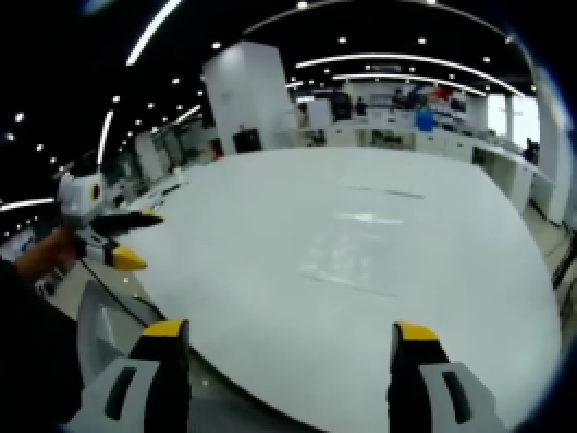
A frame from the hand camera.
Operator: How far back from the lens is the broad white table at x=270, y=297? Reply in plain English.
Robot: The distance from the camera to the broad white table at x=270, y=297 is 29.4 centimetres.
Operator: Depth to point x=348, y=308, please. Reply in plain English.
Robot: Along the camera's viewing axis, point x=348, y=308 is 25.2 centimetres out.
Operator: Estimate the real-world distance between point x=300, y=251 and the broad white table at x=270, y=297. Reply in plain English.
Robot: The actual distance between point x=300, y=251 and the broad white table at x=270, y=297 is close to 11.7 centimetres.
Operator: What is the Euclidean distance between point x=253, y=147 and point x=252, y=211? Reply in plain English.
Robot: The distance separating point x=253, y=147 and point x=252, y=211 is roughly 218.2 centimetres.
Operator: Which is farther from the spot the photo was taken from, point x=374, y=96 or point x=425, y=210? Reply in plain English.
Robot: Of point x=374, y=96 and point x=425, y=210, the one sitting further away is point x=374, y=96.
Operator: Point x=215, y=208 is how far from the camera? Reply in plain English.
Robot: Seen from the camera, point x=215, y=208 lies at a depth of 62.1 centimetres.
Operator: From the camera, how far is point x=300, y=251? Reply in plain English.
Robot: The depth at point x=300, y=251 is 37.5 centimetres.
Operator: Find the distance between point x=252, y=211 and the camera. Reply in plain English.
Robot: In camera coordinates, point x=252, y=211 has a depth of 54.9 centimetres.
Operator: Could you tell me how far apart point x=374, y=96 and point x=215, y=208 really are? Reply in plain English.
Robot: A string stretched from point x=374, y=96 to point x=215, y=208 would measure 624.7 centimetres.
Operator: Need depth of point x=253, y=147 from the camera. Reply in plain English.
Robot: The camera is separated from point x=253, y=147 by 242.2 centimetres.
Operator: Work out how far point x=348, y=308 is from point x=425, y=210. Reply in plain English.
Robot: The segment joining point x=348, y=308 and point x=425, y=210 has a length of 35.3 centimetres.
